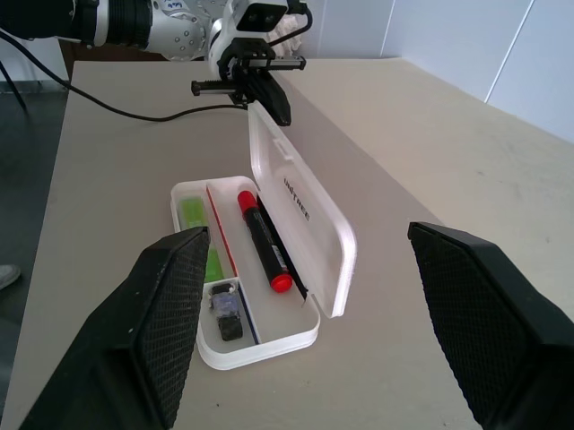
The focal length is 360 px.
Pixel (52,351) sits 23.7 centimeters from the camera.
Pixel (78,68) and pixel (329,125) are 47.6 centimeters apart.
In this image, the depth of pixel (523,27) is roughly 60.7 centimeters.
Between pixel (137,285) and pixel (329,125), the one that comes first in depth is pixel (137,285).
